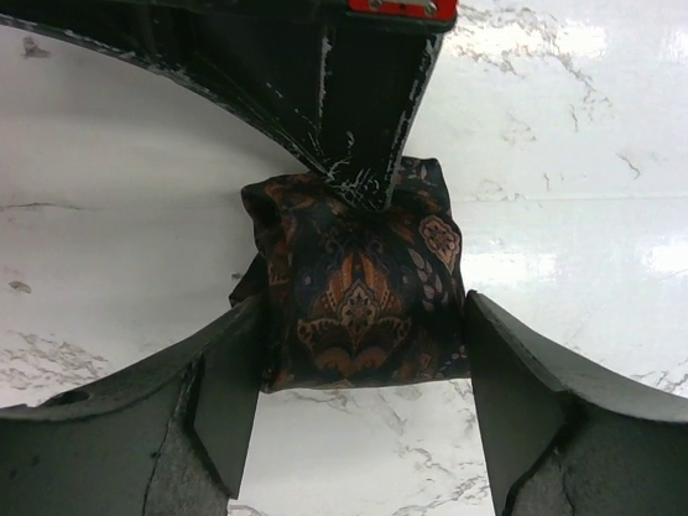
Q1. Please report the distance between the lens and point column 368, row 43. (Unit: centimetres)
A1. 10.8cm

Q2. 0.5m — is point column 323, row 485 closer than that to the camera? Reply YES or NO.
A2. YES

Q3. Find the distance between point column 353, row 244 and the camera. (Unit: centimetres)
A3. 14.3cm

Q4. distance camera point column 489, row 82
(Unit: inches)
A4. 7.0in

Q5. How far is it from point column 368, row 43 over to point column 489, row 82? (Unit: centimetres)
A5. 8.8cm

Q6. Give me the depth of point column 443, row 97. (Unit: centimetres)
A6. 17.8cm

